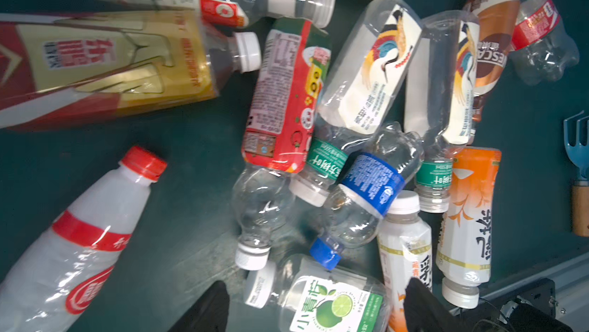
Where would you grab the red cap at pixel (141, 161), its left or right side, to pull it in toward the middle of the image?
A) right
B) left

A

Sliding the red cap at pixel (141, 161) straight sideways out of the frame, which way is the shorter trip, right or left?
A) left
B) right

A

